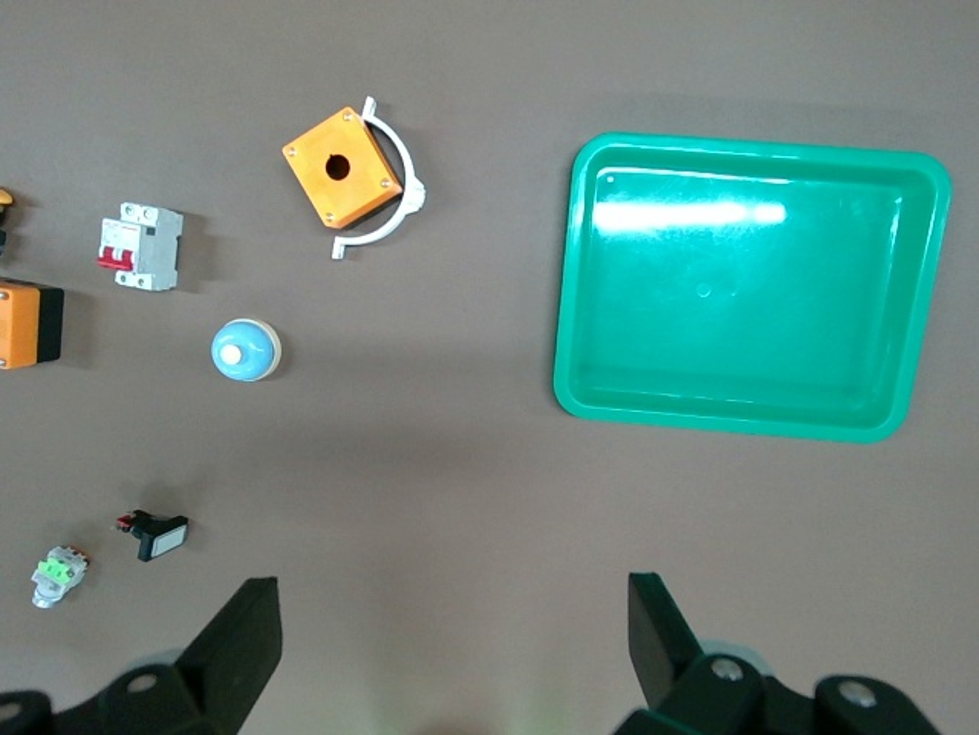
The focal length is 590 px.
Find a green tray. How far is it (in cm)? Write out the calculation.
Location: (745, 290)
Endpoints: (565, 270), (930, 301)
Size in pixels = √((930 − 565)² + (301 − 270)²) = 366 px
True size ≈ 32.6 cm
Depth = focal length × true size ÷ size in pixels = 590 × 32.6 ÷ 366 = 52.6 cm
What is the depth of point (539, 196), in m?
0.560
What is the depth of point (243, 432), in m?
0.622
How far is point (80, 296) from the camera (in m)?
0.608
